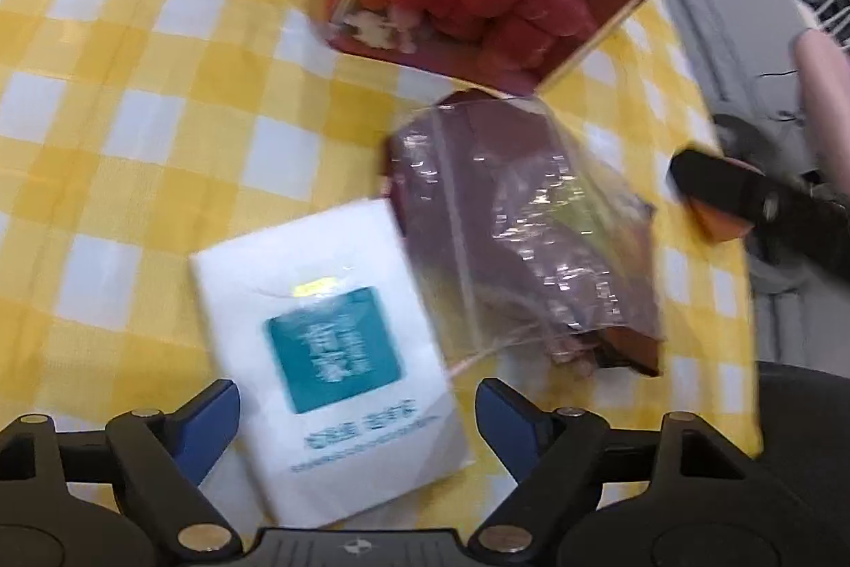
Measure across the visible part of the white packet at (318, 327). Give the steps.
Physical size ≈ 9.7 cm
Opposite edges: (286, 224), (375, 505)
Size in the image = √((375 − 286)² + (505 − 224)²) = 295 px
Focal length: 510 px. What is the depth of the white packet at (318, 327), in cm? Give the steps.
Distance = focal length × physical size ÷ size in the image = 510 × 9.7 ÷ 295 = 16.8 cm
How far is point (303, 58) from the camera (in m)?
0.21
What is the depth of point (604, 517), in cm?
5.9
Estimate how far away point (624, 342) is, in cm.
16.3
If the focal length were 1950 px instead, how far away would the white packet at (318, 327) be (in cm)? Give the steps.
Distance = focal length × physical size ÷ size in the image = 1950 × 9.7 ÷ 295 = 64.1 cm
